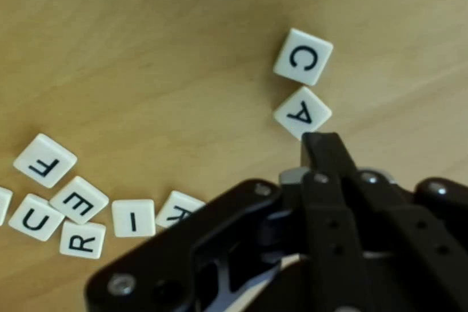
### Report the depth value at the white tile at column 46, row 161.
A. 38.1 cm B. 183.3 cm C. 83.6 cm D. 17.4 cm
D

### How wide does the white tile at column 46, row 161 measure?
1.8 cm

